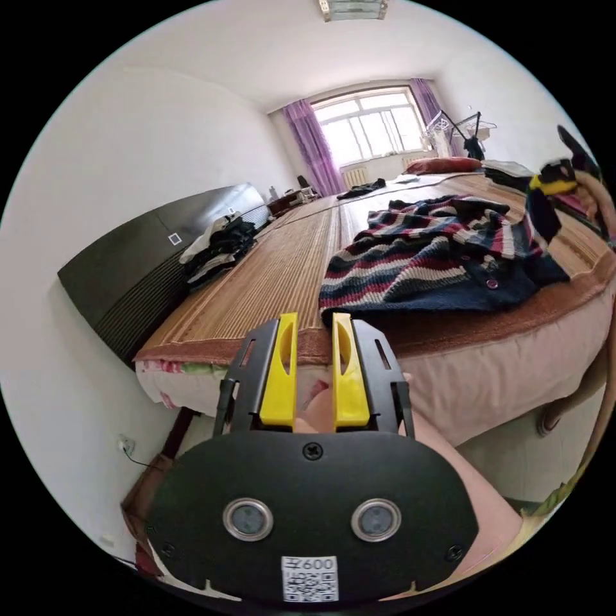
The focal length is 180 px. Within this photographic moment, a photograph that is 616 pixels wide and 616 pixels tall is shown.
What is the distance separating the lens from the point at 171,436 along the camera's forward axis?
96.9 cm

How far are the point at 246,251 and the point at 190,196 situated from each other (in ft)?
3.580

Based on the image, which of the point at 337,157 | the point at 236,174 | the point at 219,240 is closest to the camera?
the point at 219,240

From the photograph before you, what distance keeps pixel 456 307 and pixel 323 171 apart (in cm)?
567.7

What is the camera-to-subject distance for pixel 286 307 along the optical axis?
0.452m

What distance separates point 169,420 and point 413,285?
67.89 inches

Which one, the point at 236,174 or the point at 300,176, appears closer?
the point at 236,174

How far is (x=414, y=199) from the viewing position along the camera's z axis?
79.9 cm

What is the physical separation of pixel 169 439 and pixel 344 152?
661.2 cm

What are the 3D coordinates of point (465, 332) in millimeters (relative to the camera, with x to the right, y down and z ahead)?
(242, 29, 219)

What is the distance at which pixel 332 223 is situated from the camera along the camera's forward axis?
0.926 metres

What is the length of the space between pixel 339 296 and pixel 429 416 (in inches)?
11.35

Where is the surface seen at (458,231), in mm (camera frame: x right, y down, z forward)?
(361, -200, 324)

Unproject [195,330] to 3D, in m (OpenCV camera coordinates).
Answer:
(-0.410, 0.059, 0.571)

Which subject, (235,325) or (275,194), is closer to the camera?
(235,325)

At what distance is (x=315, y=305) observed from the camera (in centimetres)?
41.3

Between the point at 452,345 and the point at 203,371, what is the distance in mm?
541

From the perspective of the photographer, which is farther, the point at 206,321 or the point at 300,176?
the point at 300,176

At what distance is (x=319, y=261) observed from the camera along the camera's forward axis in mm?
599

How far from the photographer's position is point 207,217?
1.543 metres

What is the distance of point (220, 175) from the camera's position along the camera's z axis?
1.847 meters

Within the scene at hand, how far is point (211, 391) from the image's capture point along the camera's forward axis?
421mm

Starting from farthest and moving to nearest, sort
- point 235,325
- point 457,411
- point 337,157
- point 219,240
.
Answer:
point 337,157, point 219,240, point 235,325, point 457,411
